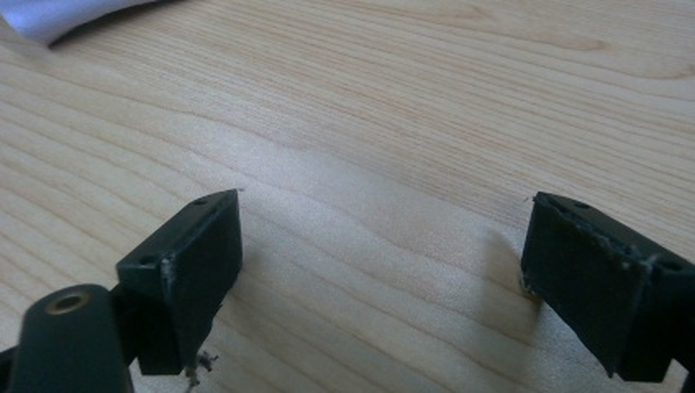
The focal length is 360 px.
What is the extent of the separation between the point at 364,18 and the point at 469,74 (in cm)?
5.1

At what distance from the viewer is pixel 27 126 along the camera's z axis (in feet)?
0.41

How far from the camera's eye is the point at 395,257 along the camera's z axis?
0.10 metres

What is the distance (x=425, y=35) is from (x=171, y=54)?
103 millimetres

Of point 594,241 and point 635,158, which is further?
point 635,158

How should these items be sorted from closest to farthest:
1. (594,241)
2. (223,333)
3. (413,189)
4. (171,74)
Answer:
(594,241) < (223,333) < (413,189) < (171,74)

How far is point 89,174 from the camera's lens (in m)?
0.12

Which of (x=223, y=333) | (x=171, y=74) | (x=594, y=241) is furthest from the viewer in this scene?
(x=171, y=74)

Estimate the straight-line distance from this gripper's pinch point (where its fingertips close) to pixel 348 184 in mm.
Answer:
13

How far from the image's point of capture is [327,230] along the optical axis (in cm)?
10.7

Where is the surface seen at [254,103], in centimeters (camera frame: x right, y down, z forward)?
(-3.4, -3.4, 13.0)

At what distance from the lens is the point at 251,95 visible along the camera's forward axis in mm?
131

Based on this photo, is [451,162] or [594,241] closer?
[594,241]

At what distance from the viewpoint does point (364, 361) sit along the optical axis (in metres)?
0.09

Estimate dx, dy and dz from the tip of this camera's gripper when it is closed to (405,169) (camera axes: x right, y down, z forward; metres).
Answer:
(0.010, -0.015, 0.004)

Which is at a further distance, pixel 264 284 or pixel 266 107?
pixel 266 107

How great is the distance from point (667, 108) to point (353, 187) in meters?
0.12

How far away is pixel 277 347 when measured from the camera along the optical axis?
9.1 centimetres

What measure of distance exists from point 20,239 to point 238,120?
74 mm

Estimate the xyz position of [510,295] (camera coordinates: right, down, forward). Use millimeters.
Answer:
(45, 27, 97)

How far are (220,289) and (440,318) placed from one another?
5.6 centimetres

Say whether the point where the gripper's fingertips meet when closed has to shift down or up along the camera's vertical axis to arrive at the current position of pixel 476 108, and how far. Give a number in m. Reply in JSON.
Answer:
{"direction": "up", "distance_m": 0.038}

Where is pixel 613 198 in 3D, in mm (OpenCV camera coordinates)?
(84, 1, 112)

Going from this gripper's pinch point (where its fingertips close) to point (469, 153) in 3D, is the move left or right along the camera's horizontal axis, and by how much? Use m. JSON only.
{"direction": "right", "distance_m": 0.032}

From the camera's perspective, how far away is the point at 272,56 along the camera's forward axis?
14.1 cm

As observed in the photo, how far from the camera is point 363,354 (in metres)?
0.09

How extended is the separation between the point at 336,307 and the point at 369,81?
8.4 centimetres
